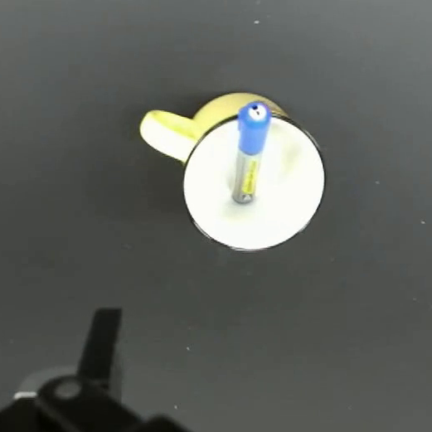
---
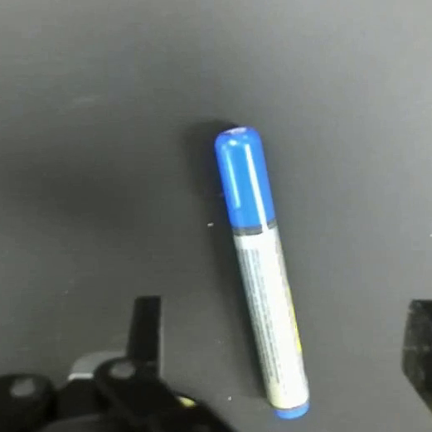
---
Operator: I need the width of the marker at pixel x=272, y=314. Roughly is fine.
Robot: about 0.02 metres
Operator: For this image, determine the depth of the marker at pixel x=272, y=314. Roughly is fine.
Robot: about 0.26 metres
